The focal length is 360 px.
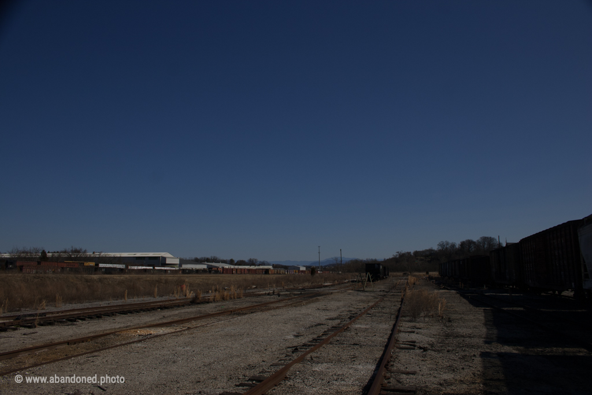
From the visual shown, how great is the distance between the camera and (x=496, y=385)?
19.0 ft

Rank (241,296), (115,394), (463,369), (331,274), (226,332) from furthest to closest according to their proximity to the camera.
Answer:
(331,274)
(241,296)
(226,332)
(463,369)
(115,394)

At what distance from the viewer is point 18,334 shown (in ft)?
34.8

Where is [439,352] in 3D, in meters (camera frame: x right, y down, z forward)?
(3.21, 3.47, 8.18)

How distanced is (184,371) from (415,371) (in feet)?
13.8

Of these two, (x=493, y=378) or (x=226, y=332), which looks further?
(x=226, y=332)

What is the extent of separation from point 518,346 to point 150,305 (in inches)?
648

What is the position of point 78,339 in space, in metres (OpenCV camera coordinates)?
(-5.48, 3.58, 9.22)

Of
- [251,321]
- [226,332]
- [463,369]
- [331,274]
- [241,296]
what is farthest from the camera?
[331,274]

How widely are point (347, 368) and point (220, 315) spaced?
9250mm

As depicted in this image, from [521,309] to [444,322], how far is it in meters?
6.56

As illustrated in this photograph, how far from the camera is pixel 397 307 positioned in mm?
17766

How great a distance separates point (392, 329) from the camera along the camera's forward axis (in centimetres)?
1122

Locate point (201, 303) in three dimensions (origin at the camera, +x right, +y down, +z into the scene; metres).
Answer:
(-5.33, 5.96, 20.58)

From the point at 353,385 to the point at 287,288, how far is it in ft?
103

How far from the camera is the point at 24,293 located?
20438mm

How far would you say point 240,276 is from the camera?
76188mm

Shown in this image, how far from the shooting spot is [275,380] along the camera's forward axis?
5840mm

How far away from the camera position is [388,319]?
44.6 ft

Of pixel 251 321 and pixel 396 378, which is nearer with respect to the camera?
pixel 396 378

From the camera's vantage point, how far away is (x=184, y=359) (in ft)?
24.8

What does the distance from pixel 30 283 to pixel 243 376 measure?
2932cm

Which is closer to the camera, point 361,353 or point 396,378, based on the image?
point 396,378
